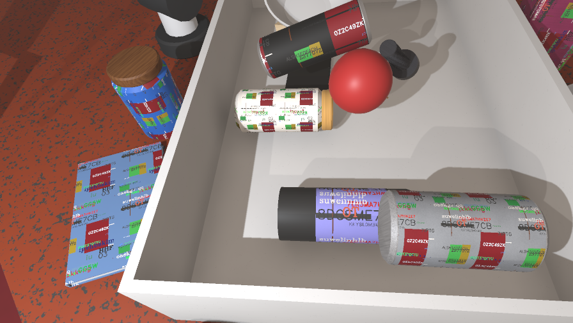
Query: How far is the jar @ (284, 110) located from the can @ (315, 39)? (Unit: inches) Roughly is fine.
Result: 4 in
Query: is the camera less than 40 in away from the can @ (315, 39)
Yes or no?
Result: Yes
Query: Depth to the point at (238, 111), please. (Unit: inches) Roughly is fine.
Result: 17 in
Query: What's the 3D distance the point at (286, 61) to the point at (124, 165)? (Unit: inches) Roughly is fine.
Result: 11 in
